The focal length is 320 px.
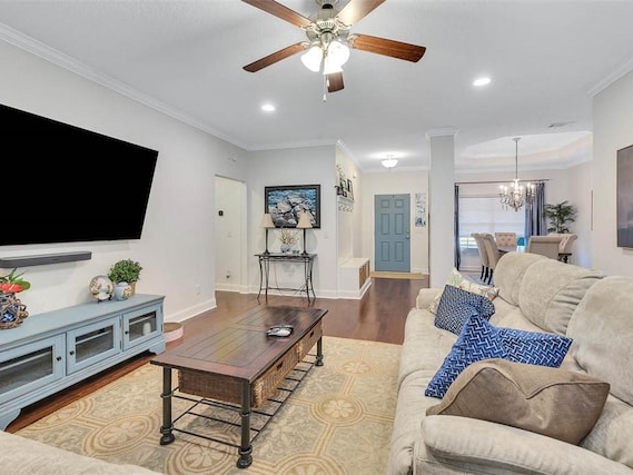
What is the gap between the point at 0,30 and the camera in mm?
2309

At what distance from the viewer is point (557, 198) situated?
756 centimetres

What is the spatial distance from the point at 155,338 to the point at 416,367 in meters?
2.50

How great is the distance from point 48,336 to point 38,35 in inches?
87.3

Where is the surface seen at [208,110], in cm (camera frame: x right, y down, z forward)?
(-133, -156, 396)

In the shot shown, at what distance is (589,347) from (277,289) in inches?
189

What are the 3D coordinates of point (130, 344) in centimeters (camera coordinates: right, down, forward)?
(-163, 94, 282)

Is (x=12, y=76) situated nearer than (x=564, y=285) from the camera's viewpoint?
No

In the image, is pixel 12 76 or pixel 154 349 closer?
pixel 12 76

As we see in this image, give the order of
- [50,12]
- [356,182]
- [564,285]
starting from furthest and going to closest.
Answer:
[356,182] → [50,12] → [564,285]

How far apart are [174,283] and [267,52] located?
285 centimetres

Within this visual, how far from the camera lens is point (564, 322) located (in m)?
1.59

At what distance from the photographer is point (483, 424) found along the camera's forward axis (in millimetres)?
976

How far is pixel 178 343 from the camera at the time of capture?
343cm

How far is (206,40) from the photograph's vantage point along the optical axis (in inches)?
98.0

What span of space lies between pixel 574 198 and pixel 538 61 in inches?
233

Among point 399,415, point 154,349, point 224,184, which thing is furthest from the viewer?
point 224,184

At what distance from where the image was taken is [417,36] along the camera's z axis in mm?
2452

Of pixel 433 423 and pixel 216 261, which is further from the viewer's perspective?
pixel 216 261

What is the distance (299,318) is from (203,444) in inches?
41.6

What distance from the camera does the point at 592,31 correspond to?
2.40m

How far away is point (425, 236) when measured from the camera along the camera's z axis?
7932 mm

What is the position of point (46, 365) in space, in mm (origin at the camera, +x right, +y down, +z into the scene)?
(-1853, 878, 2214)
